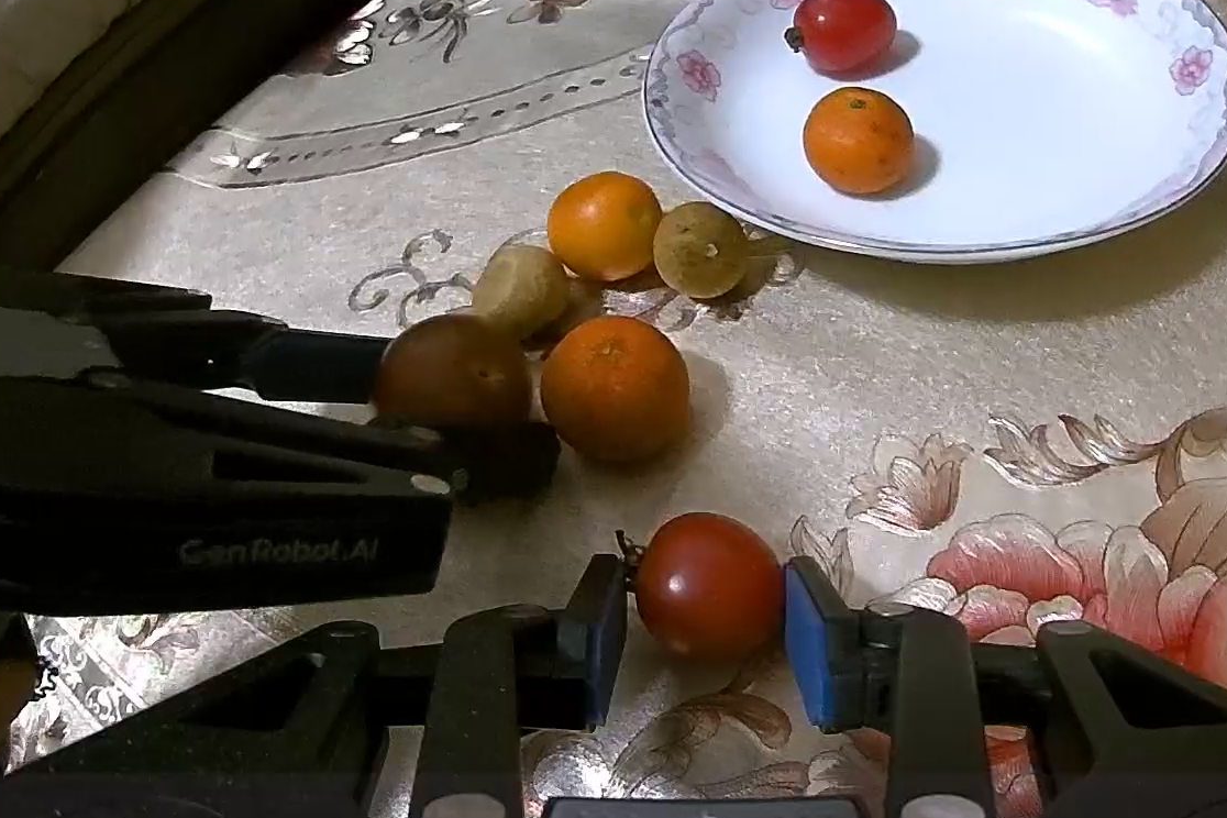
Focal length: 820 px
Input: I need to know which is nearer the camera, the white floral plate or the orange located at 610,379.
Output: Of the white floral plate and the orange located at 610,379, the shallower in depth is the orange.
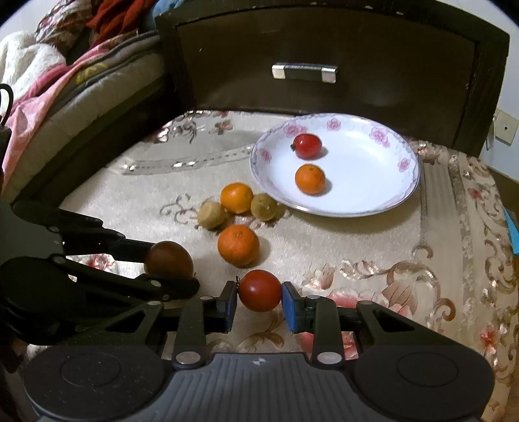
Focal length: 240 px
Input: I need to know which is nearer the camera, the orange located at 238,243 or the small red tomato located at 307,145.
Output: Of the orange located at 238,243 and the small red tomato located at 307,145, the shallower in depth is the orange.
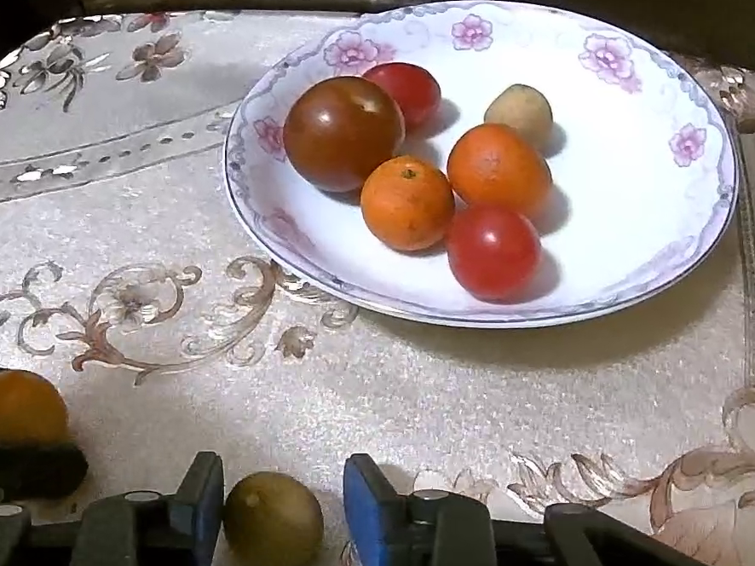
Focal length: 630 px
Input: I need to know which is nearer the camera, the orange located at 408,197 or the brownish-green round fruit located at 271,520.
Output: Of the orange located at 408,197 and the brownish-green round fruit located at 271,520, the shallower in depth is the brownish-green round fruit.
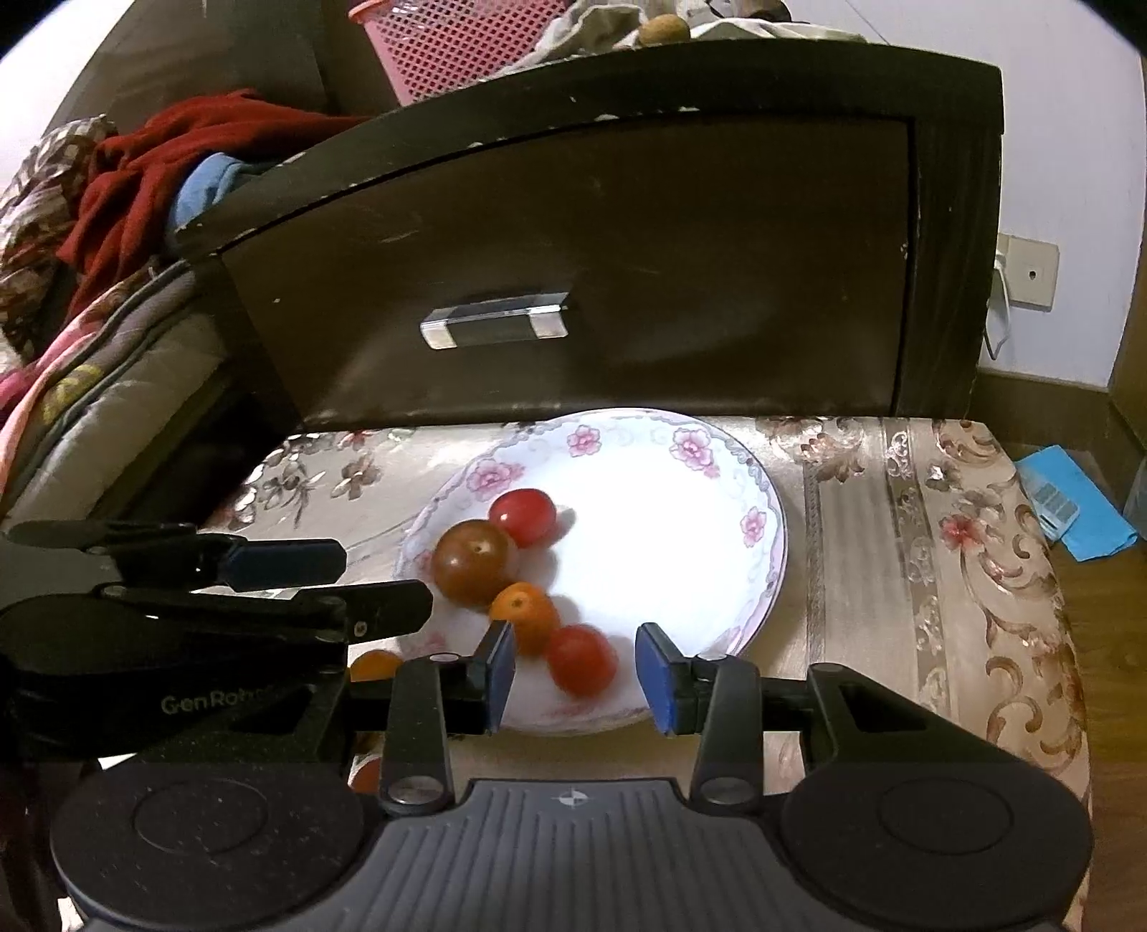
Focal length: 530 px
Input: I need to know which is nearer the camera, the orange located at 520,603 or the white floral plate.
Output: Of the orange located at 520,603 and the white floral plate, the shallower in depth is the orange.
